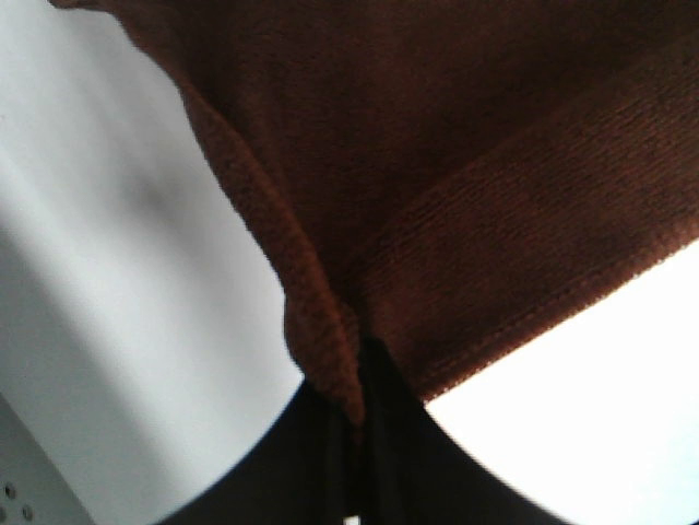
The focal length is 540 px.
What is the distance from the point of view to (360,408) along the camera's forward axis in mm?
93

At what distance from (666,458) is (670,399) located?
0.122 ft

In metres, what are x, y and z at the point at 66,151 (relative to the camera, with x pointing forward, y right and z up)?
(0.188, -0.097, 0.030)

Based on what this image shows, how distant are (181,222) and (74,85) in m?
0.058

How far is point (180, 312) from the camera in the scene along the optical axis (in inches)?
8.34

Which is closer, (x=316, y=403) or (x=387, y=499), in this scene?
(x=387, y=499)

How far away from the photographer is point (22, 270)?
196 mm

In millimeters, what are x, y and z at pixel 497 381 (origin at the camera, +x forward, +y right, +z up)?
(252, 70, -66)

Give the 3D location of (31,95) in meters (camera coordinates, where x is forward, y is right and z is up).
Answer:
(0.182, -0.106, 0.048)

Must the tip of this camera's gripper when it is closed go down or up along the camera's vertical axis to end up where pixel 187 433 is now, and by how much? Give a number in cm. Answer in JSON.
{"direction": "down", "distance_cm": 5.0}

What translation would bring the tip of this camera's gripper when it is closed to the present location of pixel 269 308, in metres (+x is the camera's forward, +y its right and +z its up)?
(0.098, -0.032, 0.003)

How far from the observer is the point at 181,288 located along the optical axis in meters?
0.209

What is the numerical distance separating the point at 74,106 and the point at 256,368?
120mm

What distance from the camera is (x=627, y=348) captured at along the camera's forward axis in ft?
0.862

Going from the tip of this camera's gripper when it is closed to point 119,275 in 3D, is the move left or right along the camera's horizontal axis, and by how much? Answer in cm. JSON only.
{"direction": "left", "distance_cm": 8.5}

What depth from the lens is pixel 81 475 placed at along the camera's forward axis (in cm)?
22.1

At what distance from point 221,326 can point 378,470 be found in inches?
6.12

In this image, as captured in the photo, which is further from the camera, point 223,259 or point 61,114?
point 223,259

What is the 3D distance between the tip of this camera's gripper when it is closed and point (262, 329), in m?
0.106

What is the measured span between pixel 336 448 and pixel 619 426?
0.252 metres

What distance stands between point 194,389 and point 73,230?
79mm

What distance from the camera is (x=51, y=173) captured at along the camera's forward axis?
0.621 feet

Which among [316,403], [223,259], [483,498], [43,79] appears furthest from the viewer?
[223,259]

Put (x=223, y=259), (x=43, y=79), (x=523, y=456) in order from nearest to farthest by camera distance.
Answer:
(x=43, y=79)
(x=223, y=259)
(x=523, y=456)

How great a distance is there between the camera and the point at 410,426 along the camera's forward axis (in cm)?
8.3

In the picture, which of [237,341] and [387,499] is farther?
[237,341]

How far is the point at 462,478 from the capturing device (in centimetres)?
6.9
